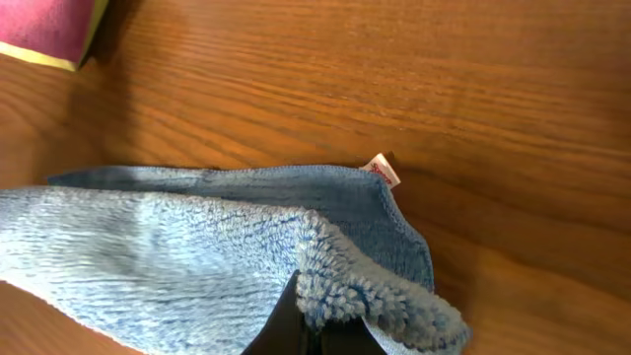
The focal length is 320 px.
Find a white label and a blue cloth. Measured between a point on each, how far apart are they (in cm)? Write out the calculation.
White label: pixel (378, 167), depth: about 19.0 cm
Blue cloth: pixel (161, 250), depth: about 18.5 cm
Difference in the image plane: about 13.6 cm
Depth difference = 19.0 - 18.5 = 0.5 cm
Distance = sqrt(difference in the image plane^2 + depth difference^2) = sqrt(13.6^2 + 0.5^2) = 13.6 cm
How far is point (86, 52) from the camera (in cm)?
31.1
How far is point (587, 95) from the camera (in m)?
0.17
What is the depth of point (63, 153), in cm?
28.3
